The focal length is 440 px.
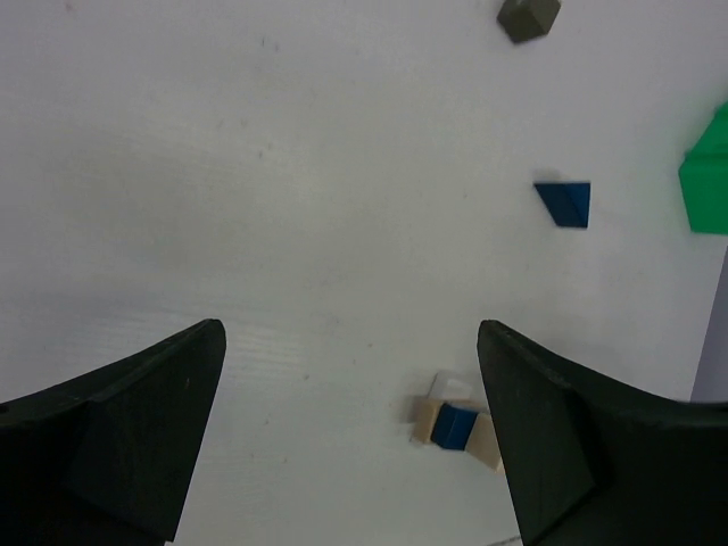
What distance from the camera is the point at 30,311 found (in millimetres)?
193

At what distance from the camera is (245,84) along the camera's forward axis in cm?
23.0

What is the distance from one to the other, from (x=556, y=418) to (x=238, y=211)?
0.652 feet

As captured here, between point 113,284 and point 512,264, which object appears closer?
point 113,284

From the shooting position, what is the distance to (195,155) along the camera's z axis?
8.72 inches

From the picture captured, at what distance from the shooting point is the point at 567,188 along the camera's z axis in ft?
1.222

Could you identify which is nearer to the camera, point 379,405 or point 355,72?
point 355,72

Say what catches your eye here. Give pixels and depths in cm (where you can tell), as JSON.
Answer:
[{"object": "dark grey block", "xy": [529, 17]}, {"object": "green plastic bin", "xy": [708, 171], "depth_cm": 52.1}]

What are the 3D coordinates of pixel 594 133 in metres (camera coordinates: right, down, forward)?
(0.214, -0.137, 0.421)

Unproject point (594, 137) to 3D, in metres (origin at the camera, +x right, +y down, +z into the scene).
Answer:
(0.214, -0.134, 0.422)

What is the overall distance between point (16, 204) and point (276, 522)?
0.235m

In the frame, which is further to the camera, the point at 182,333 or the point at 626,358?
the point at 626,358

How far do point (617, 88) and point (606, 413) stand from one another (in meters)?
0.465

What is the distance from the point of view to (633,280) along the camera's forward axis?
1.717 feet

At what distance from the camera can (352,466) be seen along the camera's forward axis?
31.7 cm

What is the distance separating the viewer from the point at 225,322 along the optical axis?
0.807 ft

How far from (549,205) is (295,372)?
0.886 feet

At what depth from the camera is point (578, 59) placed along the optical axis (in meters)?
0.388
